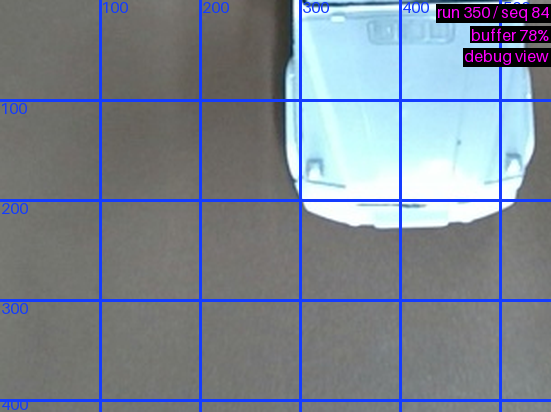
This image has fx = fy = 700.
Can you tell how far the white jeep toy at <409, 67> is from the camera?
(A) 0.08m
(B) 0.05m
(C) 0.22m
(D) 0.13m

D

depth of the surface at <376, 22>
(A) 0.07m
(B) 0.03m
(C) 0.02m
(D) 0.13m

D

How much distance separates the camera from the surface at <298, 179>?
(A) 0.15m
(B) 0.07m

A

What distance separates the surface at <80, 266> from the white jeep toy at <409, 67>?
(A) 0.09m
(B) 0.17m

A

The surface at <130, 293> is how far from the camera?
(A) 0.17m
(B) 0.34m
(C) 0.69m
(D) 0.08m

A

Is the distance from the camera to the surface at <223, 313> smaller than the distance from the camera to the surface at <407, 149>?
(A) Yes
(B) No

B

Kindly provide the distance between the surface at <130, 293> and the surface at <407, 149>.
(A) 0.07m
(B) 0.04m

A

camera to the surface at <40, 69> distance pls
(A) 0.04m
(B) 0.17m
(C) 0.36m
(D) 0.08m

B

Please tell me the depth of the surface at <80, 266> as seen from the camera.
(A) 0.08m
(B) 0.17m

B

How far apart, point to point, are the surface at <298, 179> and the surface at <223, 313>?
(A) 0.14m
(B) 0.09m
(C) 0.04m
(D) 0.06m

C

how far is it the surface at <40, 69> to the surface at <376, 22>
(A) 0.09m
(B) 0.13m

A

